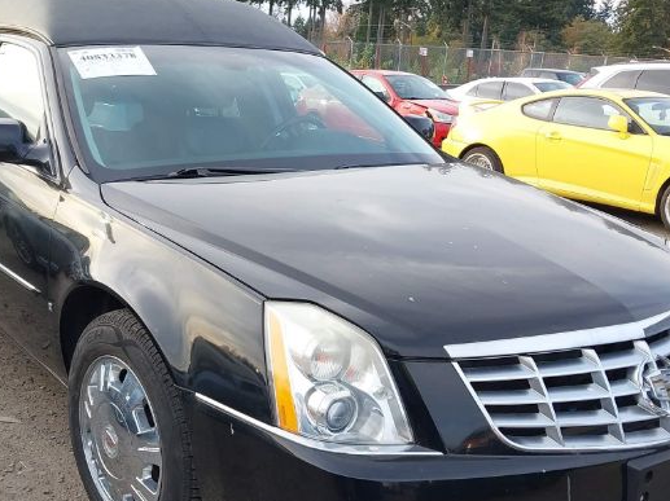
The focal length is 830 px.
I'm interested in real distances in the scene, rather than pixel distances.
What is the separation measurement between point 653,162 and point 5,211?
707 cm

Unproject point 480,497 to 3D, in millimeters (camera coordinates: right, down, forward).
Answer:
(342, 587, 1992)

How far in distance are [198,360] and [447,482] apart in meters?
0.72

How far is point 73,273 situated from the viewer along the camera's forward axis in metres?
2.77

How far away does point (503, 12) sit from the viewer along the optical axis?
67848 millimetres

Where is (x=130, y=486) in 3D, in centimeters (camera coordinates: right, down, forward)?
(-66, 76, 261)

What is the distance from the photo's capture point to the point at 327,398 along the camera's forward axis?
6.67ft

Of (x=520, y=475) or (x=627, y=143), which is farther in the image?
(x=627, y=143)

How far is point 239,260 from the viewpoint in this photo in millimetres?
2300

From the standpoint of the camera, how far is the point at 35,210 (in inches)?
119

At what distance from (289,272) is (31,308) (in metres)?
1.38

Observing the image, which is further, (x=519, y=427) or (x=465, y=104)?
(x=465, y=104)

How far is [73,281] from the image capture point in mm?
2775

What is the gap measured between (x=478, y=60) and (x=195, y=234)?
37.8m

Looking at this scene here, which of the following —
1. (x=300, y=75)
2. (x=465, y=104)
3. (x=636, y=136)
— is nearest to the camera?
(x=300, y=75)

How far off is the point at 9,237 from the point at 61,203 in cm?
43

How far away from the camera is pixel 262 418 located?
2.07 m

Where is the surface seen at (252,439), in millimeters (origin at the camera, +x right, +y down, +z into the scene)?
(-210, 478, 2081)

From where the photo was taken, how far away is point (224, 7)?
4174 mm

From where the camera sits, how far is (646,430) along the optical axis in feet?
7.32

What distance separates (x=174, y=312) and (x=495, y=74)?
37.4 m

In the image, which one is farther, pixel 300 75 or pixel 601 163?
pixel 601 163

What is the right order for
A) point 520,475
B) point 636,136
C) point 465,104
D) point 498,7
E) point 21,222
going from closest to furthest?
point 520,475, point 21,222, point 636,136, point 465,104, point 498,7
